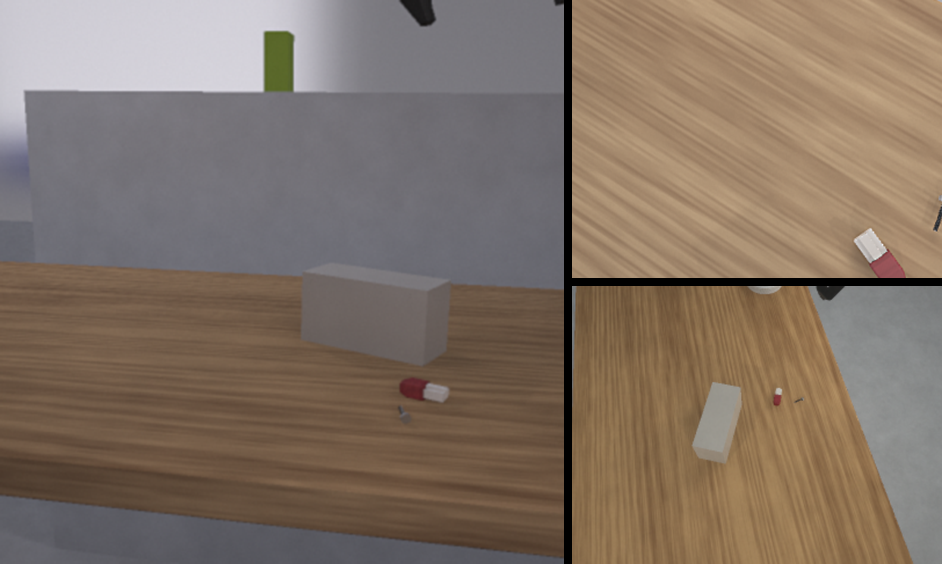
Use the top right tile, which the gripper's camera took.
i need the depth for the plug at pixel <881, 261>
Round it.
14 inches.
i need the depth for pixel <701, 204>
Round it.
15 inches.
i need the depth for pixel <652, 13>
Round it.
15 inches.
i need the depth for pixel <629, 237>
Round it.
15 inches.
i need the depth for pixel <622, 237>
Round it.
15 inches.
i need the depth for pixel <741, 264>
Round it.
15 inches.
